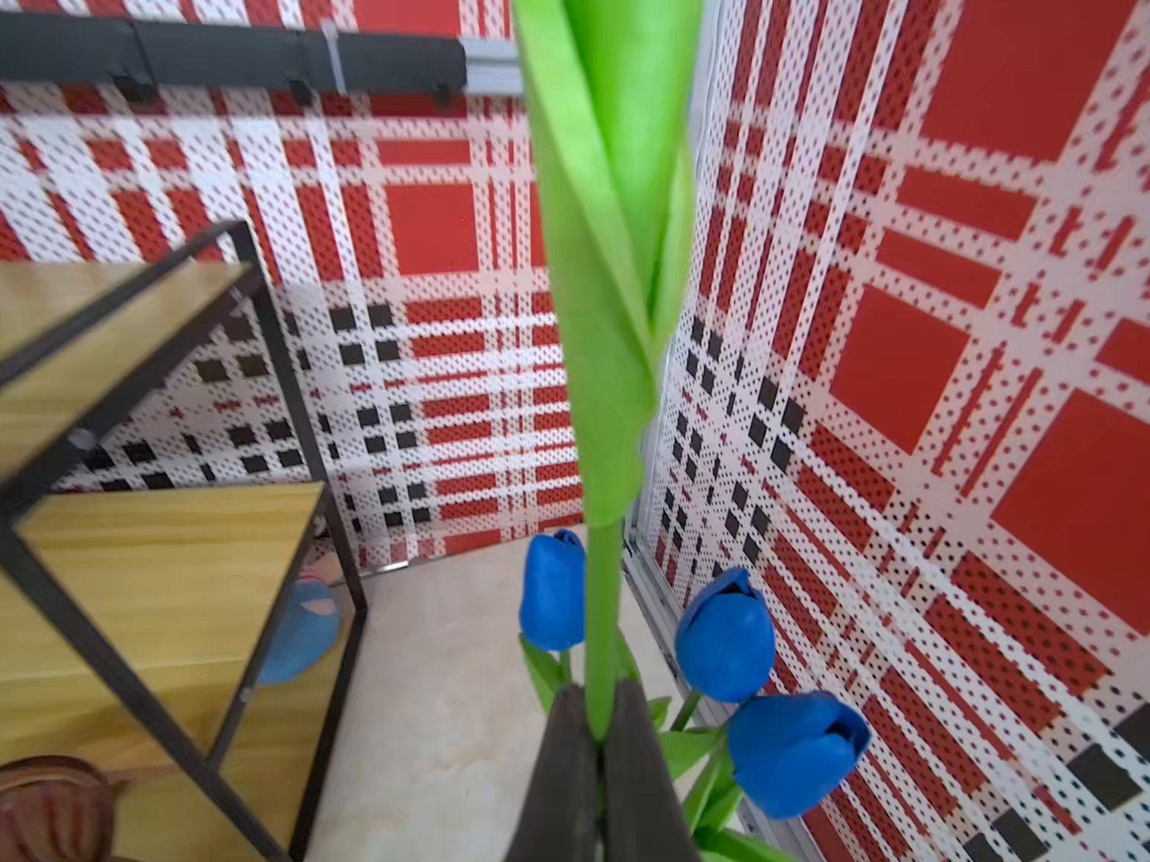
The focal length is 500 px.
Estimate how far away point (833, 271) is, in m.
0.319
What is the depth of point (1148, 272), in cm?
18.3
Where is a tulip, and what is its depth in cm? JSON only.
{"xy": [799, 738], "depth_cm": 15.4}
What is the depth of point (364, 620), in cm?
50.6
